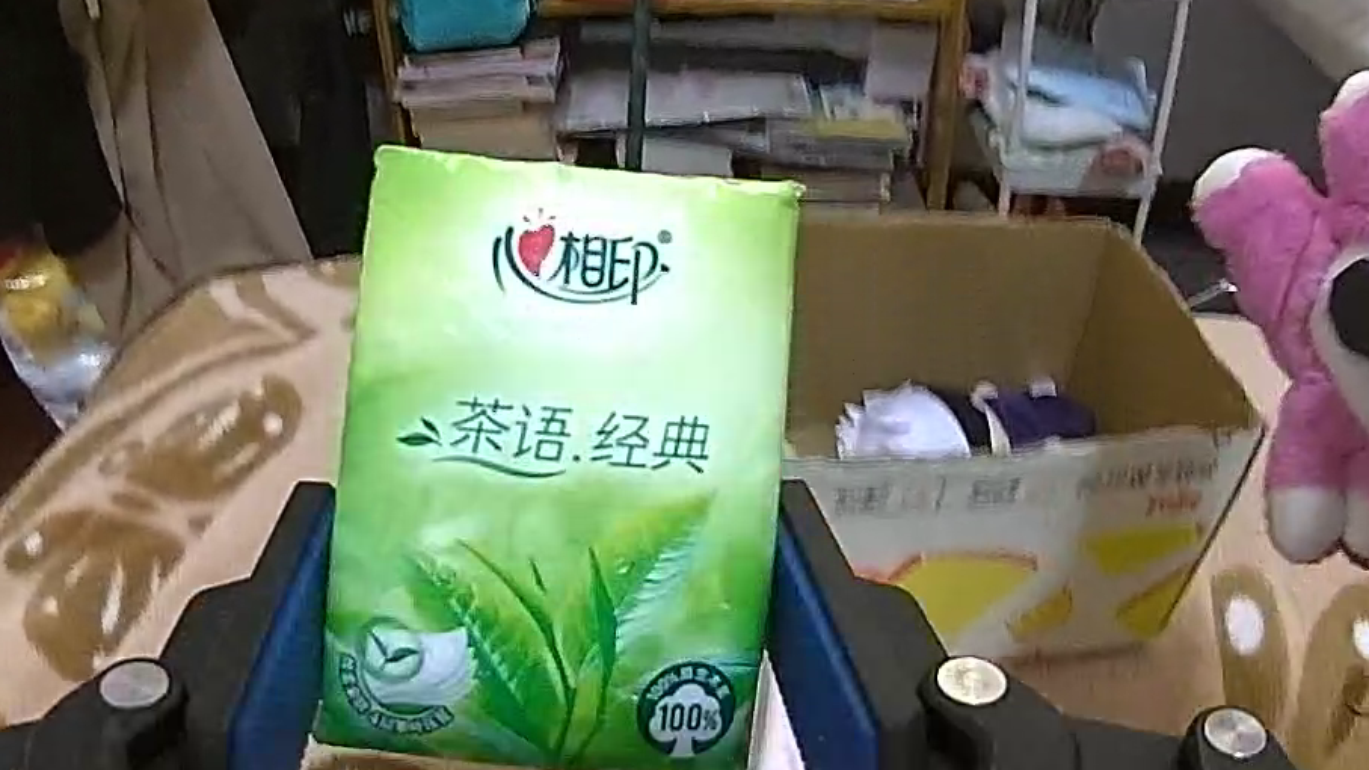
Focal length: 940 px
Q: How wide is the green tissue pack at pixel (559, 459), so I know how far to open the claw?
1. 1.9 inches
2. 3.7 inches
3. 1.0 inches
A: 1
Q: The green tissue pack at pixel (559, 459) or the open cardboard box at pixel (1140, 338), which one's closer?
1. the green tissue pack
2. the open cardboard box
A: 1
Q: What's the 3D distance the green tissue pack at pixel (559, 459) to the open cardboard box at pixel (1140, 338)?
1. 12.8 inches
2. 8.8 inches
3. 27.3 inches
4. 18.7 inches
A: 1
